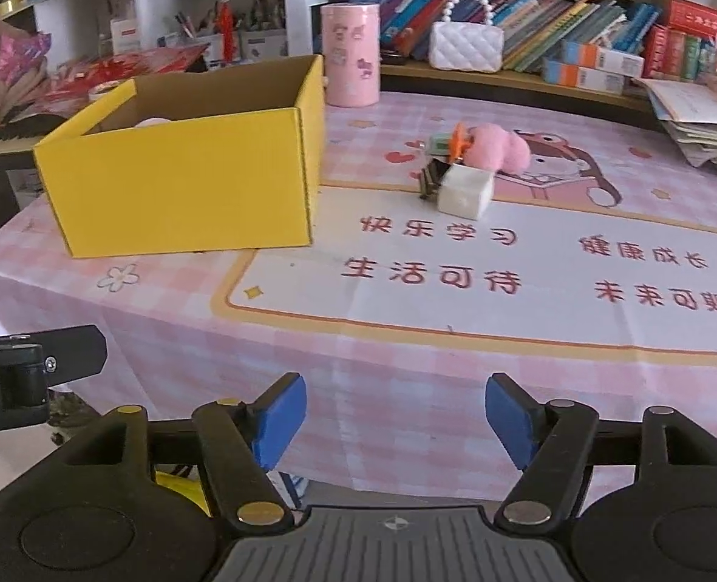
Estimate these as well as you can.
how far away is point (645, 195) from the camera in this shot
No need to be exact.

449 mm

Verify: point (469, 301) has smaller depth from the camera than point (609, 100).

Yes

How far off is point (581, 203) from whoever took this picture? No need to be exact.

428 mm

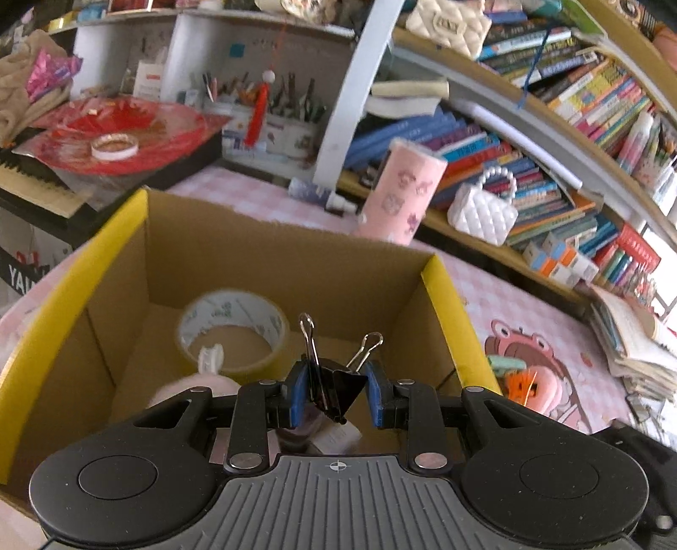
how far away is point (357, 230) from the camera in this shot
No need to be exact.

466 mm

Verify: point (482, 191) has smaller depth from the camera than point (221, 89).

Yes

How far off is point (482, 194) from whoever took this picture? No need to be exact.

502 mm

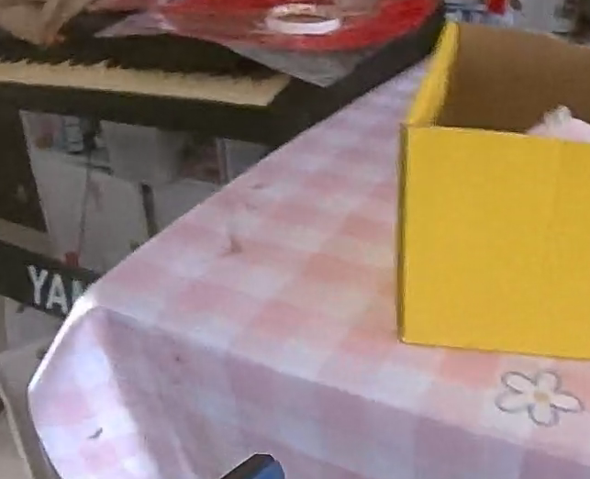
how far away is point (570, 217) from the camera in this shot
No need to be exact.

283 mm

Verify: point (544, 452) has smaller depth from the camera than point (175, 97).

Yes

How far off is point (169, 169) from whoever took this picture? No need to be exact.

1271 mm

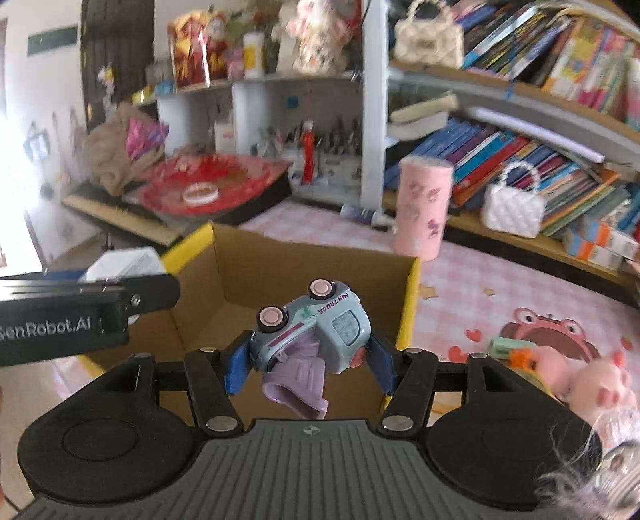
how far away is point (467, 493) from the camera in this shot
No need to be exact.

34 mm

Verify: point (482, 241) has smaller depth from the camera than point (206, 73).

Yes

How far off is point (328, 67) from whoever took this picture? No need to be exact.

521 mm

